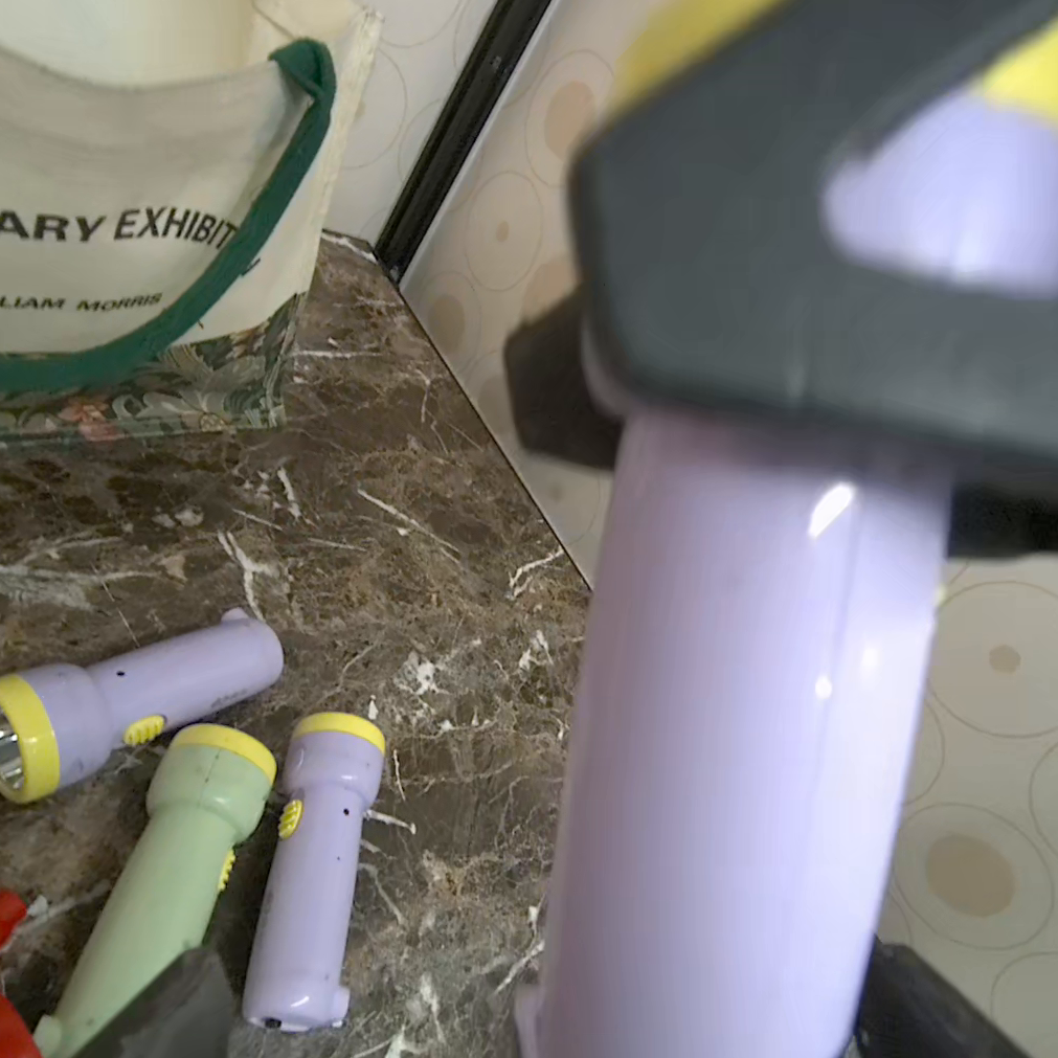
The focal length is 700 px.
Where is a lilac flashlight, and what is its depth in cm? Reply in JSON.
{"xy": [292, 997], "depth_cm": 26.8}
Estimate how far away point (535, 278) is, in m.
0.691
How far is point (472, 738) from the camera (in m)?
0.436
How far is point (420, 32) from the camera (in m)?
0.618
